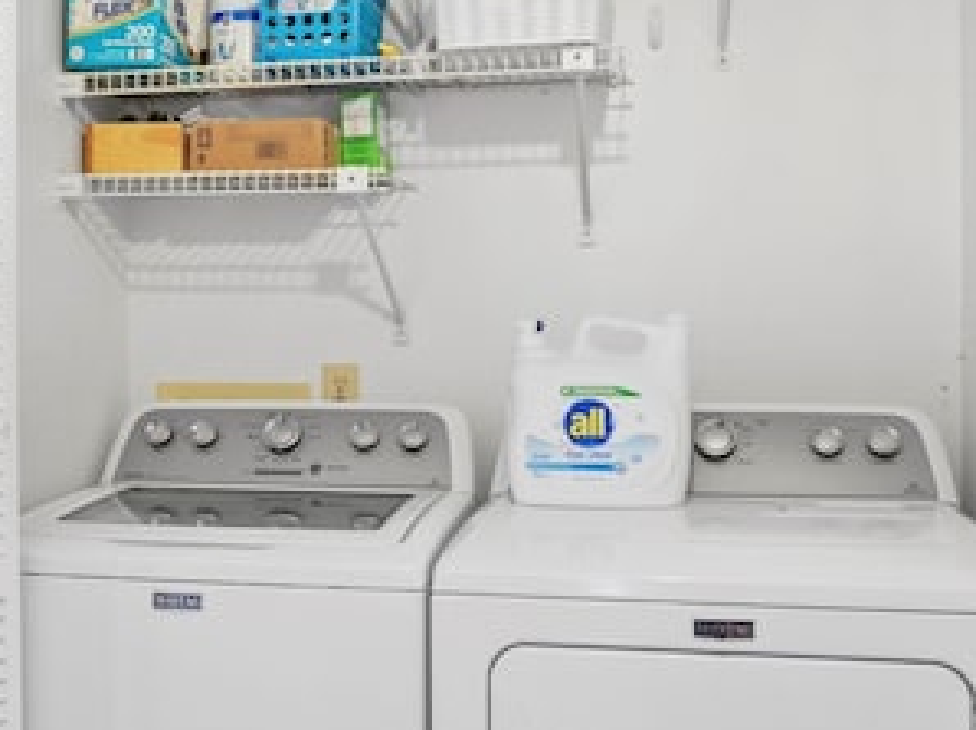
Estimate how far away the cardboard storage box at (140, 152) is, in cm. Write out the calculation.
Endpoints: (81, 149), (186, 149)
Physical size ≈ 20.6 cm
Size in the image = 186 - 81 = 105 px
Focal length ≈ 1340 px
Depth = focal length · physical size / size in the image = 1340 · 20.6 / 105 = 262.9 cm
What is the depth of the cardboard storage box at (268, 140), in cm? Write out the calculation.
Endpoints: (186, 145), (334, 143)
Physical size ≈ 28.4 cm
Size in the image = √((334 - 186)² + (145 - 143)²) = 148 px
Depth = focal length · physical size / size in the image = 1340 · 28.4 / 148 = 257.1 cm
